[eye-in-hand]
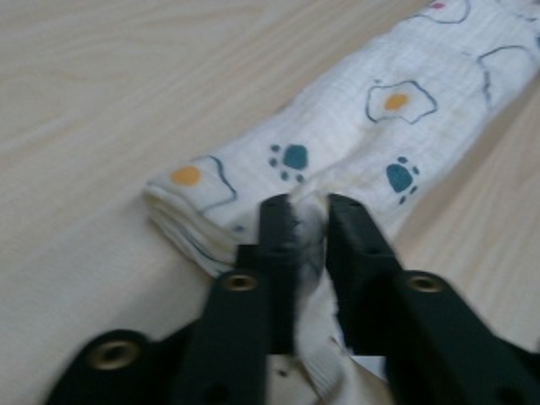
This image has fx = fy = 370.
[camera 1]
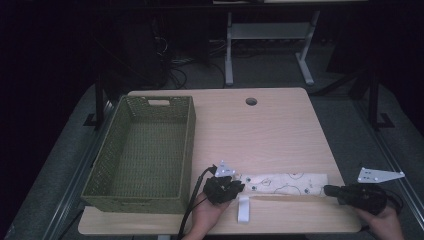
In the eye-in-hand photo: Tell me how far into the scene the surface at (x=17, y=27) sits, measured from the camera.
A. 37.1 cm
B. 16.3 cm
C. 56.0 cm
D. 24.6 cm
B
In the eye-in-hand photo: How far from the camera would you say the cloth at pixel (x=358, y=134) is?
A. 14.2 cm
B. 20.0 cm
A
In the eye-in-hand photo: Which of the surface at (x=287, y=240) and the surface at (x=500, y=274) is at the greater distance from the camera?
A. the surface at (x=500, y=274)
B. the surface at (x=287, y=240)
A
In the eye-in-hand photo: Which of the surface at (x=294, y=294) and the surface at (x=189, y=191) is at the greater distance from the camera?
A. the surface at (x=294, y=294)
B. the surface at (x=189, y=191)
B
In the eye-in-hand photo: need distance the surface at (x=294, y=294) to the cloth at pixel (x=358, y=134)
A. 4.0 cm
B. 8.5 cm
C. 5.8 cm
B
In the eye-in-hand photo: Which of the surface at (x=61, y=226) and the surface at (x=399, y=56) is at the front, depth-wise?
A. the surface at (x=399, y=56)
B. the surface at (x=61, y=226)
B
